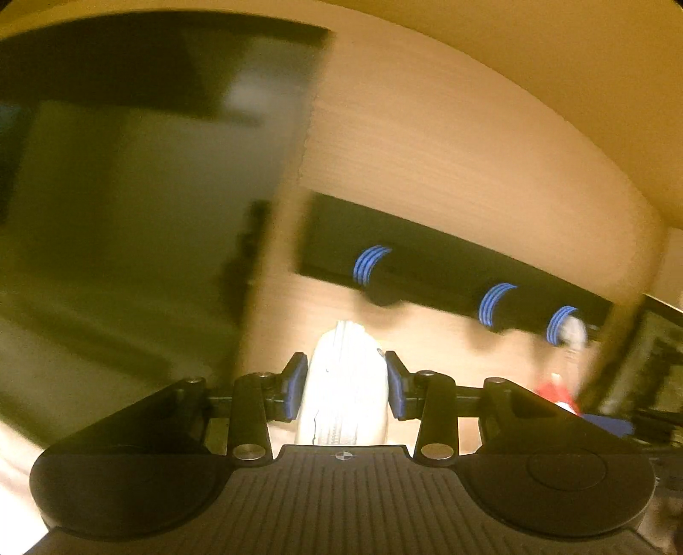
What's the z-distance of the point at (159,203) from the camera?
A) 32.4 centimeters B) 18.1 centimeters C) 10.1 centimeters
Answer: B) 18.1 centimeters
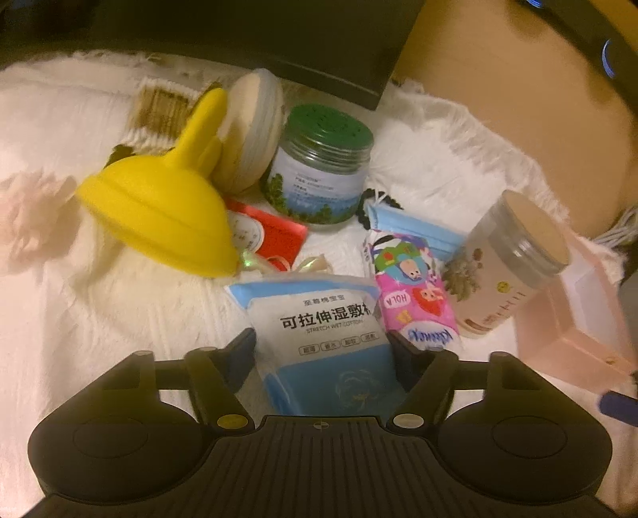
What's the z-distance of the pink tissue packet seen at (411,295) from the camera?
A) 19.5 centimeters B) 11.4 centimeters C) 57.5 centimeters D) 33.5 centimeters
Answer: A) 19.5 centimeters
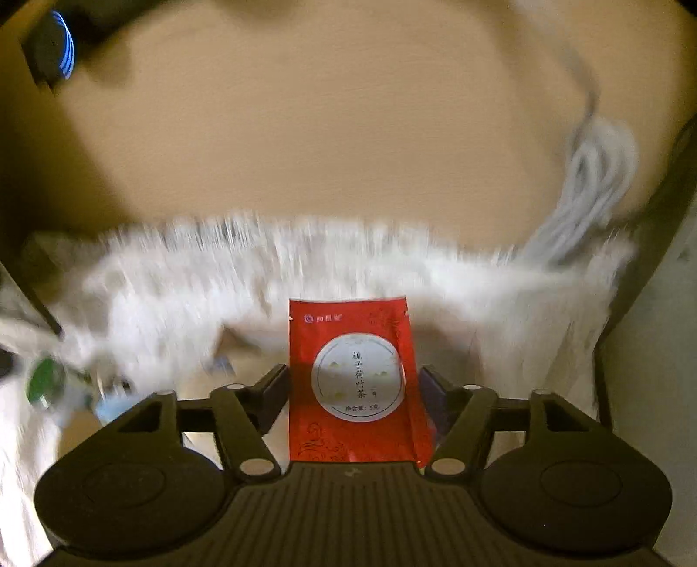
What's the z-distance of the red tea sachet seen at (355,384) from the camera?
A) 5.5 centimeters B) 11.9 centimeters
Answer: B) 11.9 centimeters
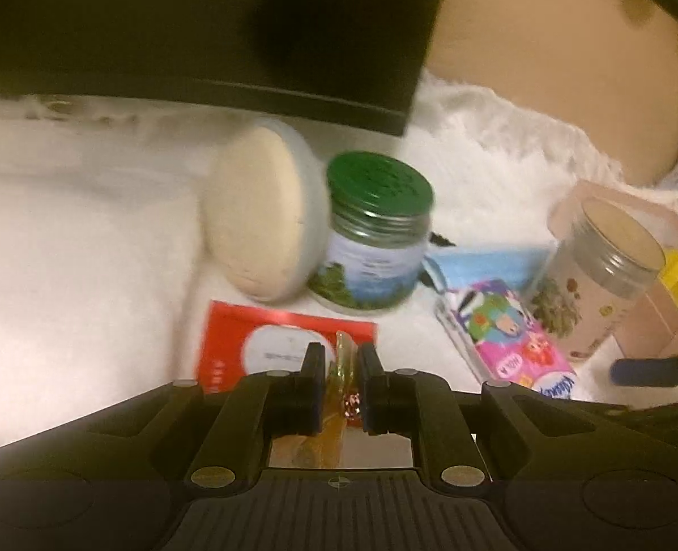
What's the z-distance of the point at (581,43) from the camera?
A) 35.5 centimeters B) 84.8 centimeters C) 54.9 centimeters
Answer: A) 35.5 centimeters
